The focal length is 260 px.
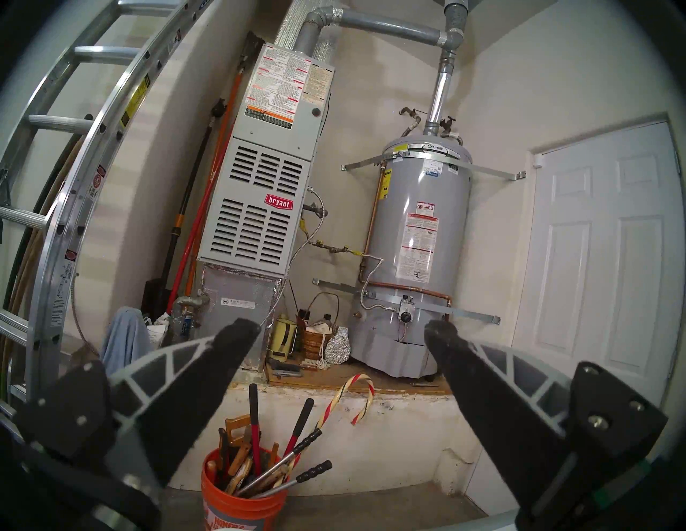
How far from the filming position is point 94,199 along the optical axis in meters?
0.63

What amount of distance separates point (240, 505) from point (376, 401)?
737 millimetres

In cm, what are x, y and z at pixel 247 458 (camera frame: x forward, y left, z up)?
(86.1, 34.5, -71.6)

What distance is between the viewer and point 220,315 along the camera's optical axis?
1.15m

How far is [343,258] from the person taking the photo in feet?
6.35

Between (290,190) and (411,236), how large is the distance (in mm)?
745

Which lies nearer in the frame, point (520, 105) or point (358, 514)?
point (358, 514)

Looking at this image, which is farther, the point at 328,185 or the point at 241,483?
the point at 328,185

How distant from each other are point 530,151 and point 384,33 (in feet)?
3.55

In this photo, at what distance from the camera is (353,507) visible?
3.587ft

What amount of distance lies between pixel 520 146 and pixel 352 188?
3.748ft

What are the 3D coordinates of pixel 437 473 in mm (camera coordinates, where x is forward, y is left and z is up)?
(1373, -581, -1254)

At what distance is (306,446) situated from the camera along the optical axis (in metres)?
0.86

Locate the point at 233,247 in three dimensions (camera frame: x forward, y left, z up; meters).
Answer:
(1.006, 0.423, 0.068)

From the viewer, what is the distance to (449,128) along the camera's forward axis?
189.7 centimetres

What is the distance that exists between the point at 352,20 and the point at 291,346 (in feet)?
5.73

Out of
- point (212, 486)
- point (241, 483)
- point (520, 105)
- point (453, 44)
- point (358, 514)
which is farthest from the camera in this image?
point (520, 105)

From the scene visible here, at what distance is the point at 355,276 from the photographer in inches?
76.78

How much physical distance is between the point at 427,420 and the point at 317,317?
87.3 centimetres

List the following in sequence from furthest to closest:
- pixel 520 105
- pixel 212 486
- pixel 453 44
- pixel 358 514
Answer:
pixel 520 105, pixel 453 44, pixel 358 514, pixel 212 486

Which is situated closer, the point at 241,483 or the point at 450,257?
the point at 241,483

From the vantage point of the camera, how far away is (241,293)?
3.859ft

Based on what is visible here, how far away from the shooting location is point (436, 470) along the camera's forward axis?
1.39 metres
